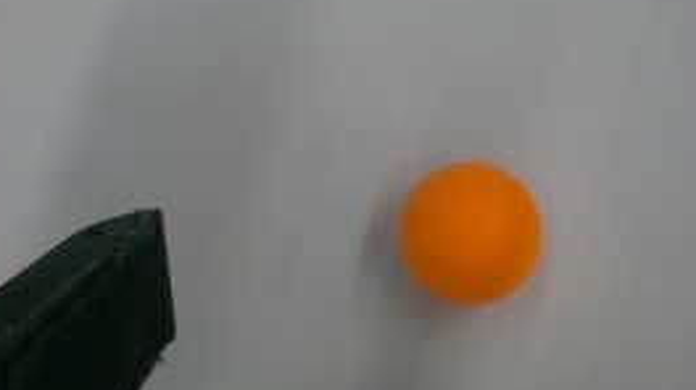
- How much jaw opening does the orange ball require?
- 39 mm
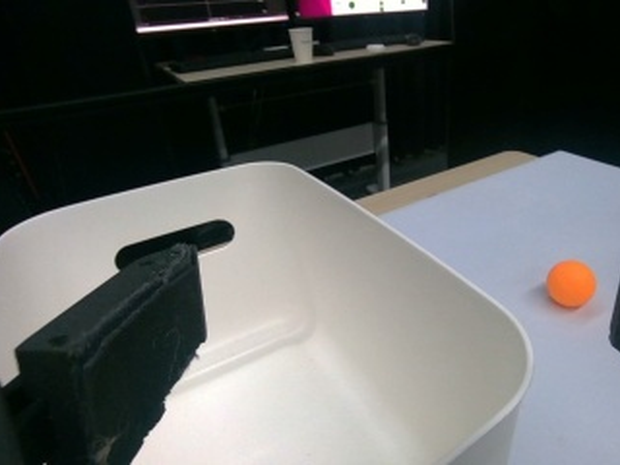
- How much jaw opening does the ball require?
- 43 mm
